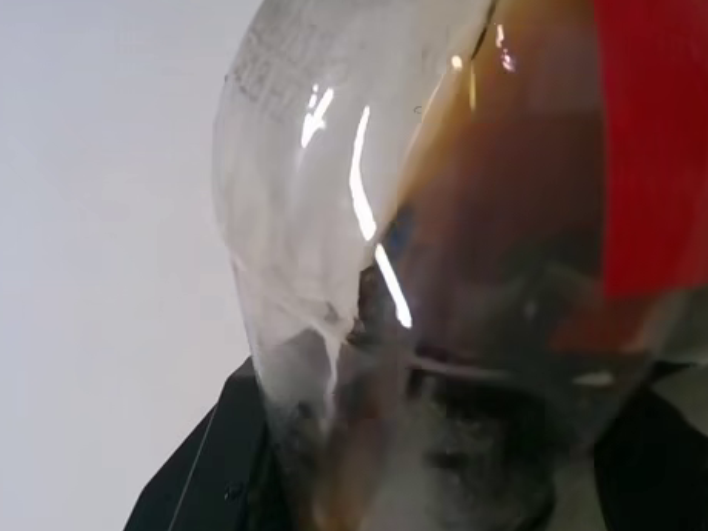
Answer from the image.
depth reading for the spot at pixel (202, 439) ... 0.073m
the spot at pixel (242, 425) distance from viewpoint ... 0.073m
range the spot at pixel (240, 440) to the spot at pixel (245, 388) ... 0.008m
the spot at pixel (228, 428) camera distance ... 0.073m
camera depth of the spot at pixel (290, 408) ... 0.069m
the spot at pixel (242, 425) / the spot at pixel (228, 428) distance ... 0.002m
depth at the spot at pixel (245, 388) ... 0.078m
